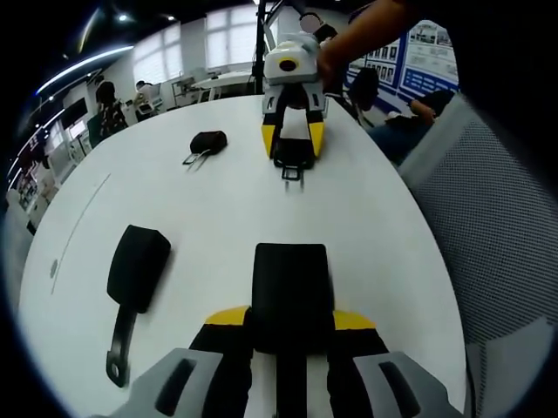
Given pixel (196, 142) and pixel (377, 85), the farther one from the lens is pixel (377, 85).
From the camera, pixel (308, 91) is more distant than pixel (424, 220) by 2 in.
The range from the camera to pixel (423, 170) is 9 in.
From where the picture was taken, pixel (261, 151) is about 10 in away.
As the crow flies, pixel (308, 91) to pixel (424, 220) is 10 in.
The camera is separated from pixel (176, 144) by 11 in.
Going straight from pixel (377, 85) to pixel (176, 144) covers 64 in.
